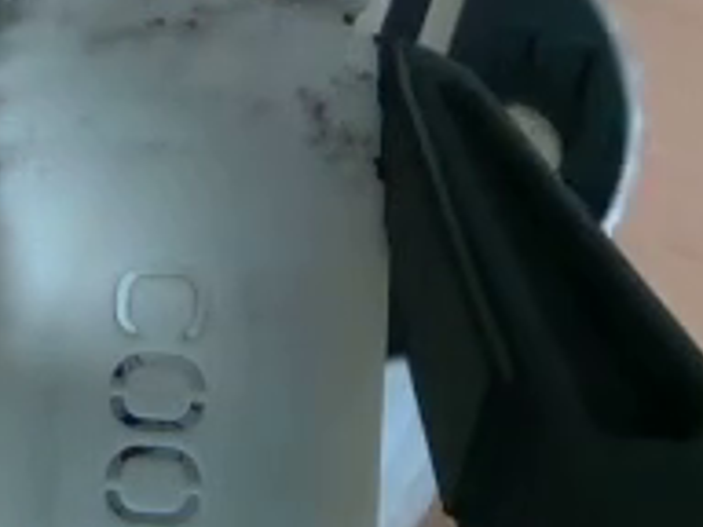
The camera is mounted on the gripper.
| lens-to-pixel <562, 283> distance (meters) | 0.10 |
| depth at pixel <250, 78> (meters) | 0.12 |
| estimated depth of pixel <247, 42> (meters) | 0.12 |
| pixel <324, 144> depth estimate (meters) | 0.12 |
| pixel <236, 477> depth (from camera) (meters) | 0.12 |
